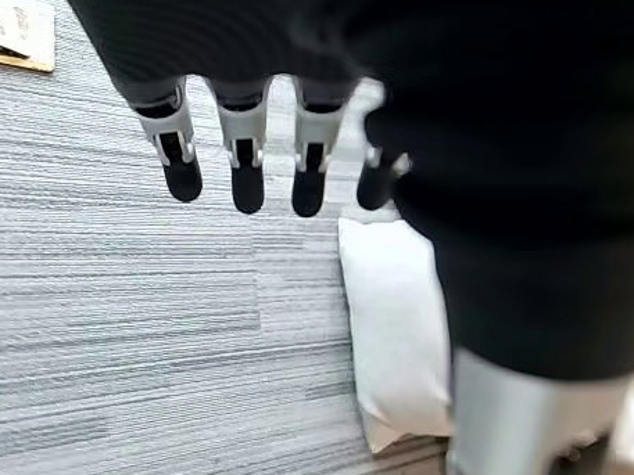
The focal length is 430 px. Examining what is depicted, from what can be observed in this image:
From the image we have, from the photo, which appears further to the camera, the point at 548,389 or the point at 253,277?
the point at 253,277

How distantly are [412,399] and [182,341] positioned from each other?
0.357 metres

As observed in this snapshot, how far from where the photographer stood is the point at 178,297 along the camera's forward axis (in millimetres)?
585

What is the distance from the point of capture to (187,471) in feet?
1.767

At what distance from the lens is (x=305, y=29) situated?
74mm

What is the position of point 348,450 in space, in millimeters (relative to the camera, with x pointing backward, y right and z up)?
(-646, 49, -331)

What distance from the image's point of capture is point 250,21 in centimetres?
8.3

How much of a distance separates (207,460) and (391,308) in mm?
353

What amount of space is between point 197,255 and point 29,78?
0.969 ft

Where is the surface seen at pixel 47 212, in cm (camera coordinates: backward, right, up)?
(-53.4, -32.8, 2.9)

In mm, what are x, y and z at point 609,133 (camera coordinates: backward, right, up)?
(-49, 32, 11)

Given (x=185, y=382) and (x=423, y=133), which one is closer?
(x=423, y=133)

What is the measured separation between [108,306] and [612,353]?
22.70 inches

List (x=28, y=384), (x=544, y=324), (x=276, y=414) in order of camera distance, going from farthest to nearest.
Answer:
(x=276, y=414)
(x=28, y=384)
(x=544, y=324)

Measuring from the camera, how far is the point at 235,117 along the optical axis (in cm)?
15.0

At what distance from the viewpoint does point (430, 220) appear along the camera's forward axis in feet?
0.204

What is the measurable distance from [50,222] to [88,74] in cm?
20.5

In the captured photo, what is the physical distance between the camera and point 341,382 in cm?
66.3

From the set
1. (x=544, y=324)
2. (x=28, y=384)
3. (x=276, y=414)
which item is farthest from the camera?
(x=276, y=414)

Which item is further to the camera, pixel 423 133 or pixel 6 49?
pixel 6 49

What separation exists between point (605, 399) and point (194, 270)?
1.926 ft

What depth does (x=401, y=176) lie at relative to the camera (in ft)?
0.224

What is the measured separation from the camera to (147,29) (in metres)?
0.086
